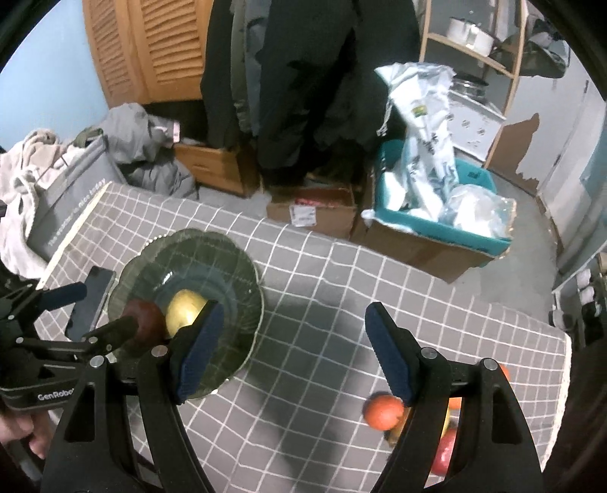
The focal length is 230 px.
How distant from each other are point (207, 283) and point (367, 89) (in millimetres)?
477

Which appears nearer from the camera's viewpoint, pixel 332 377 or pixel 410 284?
pixel 332 377

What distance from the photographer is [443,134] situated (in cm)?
43.7

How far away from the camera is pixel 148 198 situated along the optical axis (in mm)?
401

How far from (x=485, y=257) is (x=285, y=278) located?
475mm

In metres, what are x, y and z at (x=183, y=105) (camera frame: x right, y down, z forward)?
(-0.465, -0.592, 0.783)

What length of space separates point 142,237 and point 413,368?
0.457m

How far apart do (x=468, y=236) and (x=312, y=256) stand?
1.129 feet

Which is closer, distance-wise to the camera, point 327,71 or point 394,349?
point 394,349

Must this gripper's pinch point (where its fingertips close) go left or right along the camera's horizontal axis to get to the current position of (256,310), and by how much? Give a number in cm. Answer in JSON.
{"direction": "left", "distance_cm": 4.7}

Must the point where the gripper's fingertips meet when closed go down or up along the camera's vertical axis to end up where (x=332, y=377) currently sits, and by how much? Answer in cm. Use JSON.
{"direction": "down", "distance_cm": 11.8}

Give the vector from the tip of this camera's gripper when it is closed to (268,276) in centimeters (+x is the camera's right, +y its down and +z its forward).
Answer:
(-3.6, 0.7, 19.9)

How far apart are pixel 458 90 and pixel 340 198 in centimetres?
54.9

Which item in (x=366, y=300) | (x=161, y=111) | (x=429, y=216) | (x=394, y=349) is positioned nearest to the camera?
(x=394, y=349)

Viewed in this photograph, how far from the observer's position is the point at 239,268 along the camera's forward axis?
1.019 feet

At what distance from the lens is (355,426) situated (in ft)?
0.690

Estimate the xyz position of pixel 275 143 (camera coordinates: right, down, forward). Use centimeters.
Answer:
(-4.1, -22.6, 48.4)

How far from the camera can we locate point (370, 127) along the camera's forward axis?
0.455 metres

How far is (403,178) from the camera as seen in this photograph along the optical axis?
0.471 m

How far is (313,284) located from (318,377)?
11.9 cm

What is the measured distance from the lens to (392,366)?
0.244 ft

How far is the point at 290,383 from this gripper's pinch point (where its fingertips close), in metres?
0.157

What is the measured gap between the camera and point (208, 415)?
0.716ft

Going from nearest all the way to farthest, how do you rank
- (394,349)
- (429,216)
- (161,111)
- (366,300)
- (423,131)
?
(394,349) < (366,300) < (423,131) < (429,216) < (161,111)

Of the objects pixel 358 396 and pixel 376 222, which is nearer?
pixel 358 396

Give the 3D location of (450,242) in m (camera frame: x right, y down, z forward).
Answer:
(0.336, -0.005, 0.420)

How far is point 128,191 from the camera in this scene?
16.41 inches
